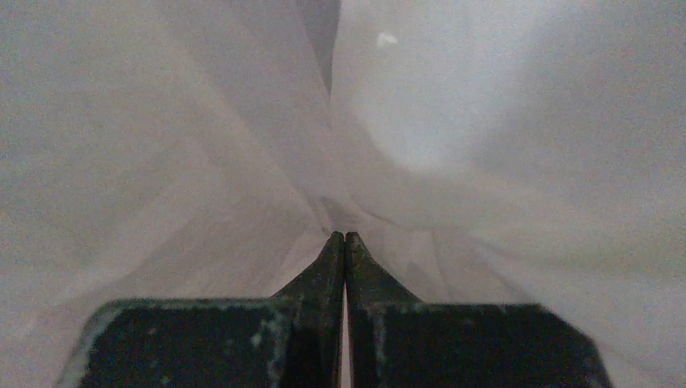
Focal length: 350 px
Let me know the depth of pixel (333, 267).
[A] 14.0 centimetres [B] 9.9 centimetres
[B] 9.9 centimetres

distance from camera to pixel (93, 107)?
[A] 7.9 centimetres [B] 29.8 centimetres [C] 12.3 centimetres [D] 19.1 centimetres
[D] 19.1 centimetres

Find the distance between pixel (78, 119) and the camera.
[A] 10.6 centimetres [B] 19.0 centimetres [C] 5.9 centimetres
[B] 19.0 centimetres

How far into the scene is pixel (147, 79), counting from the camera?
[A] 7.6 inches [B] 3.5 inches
[A] 7.6 inches

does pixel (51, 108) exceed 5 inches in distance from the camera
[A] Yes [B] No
[A] Yes

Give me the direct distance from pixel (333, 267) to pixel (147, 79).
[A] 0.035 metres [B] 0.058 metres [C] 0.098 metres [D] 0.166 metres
[D] 0.166 metres

